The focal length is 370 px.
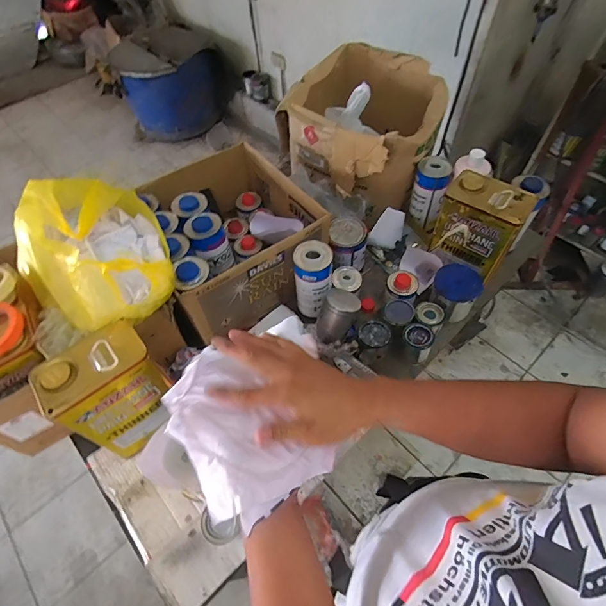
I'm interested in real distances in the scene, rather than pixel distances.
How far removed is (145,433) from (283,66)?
7.405 feet

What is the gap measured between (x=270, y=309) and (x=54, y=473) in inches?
43.23

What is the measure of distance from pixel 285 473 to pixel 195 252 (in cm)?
57.6

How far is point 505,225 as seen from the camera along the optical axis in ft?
2.482

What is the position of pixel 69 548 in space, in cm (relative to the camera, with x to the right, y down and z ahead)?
(-74.9, 78.6, 120.0)

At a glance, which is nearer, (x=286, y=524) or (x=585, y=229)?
(x=286, y=524)

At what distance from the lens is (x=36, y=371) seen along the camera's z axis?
59.1 centimetres

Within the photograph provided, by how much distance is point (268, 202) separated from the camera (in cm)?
107.9

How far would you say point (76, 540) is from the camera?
3.993 ft

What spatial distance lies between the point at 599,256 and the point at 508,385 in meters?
1.789

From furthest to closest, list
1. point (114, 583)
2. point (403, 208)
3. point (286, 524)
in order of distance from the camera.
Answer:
1. point (114, 583)
2. point (403, 208)
3. point (286, 524)

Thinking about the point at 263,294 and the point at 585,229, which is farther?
the point at 585,229

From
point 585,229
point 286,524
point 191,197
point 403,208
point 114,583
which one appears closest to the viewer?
point 286,524

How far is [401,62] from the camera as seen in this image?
1043mm

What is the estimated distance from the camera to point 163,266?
0.655 m

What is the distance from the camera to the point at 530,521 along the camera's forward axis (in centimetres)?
27.6

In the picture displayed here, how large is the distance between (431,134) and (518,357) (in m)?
1.052

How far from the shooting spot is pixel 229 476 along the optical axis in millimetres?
353

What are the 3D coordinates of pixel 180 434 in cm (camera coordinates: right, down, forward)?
(-12.1, 13.0, 37.0)

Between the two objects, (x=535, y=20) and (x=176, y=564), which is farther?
(x=535, y=20)

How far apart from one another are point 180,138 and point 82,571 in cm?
241.4

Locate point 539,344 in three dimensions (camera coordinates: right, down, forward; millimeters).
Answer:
(996, 177, 1576)

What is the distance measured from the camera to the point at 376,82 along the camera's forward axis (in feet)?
3.625
